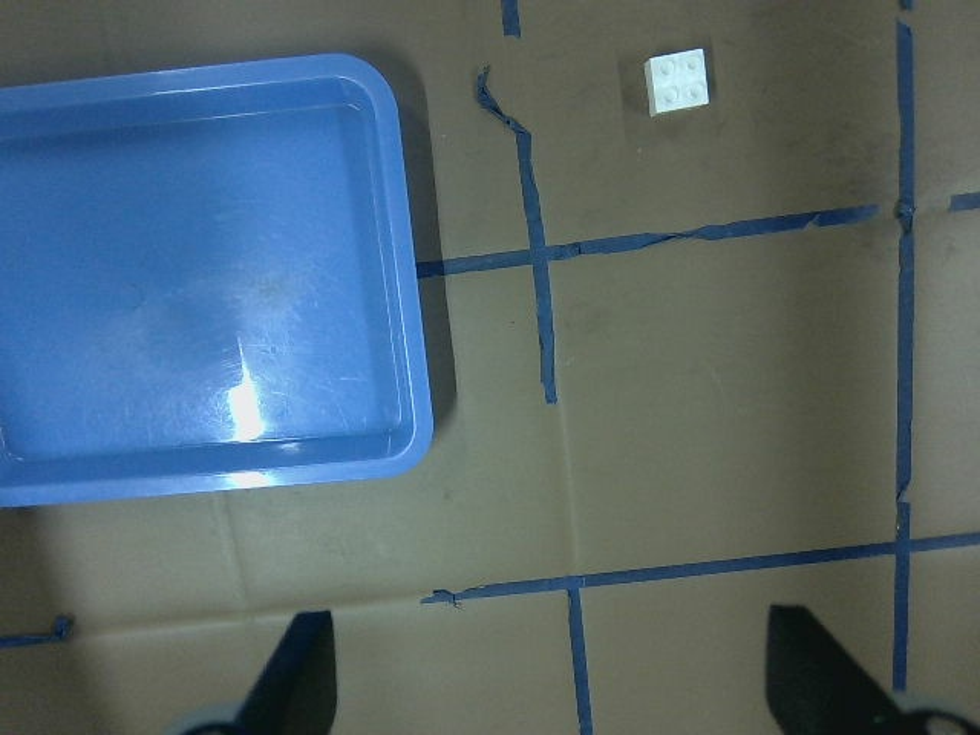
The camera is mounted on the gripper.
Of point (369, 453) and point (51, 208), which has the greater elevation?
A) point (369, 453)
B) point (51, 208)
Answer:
A
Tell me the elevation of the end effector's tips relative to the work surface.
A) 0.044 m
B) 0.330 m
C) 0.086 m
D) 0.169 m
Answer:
B
